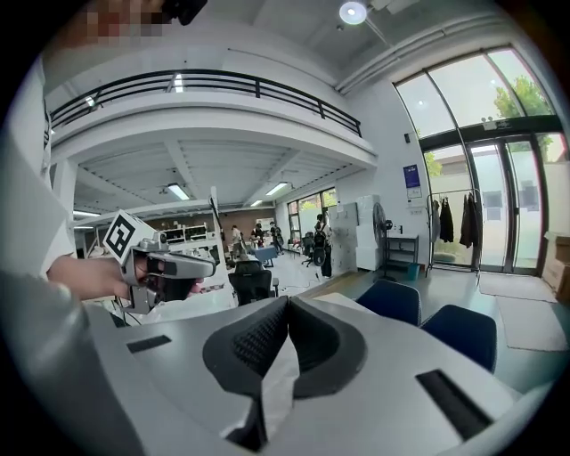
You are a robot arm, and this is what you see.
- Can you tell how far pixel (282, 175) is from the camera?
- roughly 399 cm
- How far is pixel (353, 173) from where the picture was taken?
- roughly 375 cm
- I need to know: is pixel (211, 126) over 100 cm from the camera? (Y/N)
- Y
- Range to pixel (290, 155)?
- roughly 256 cm
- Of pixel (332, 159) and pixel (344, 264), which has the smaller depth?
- pixel (332, 159)
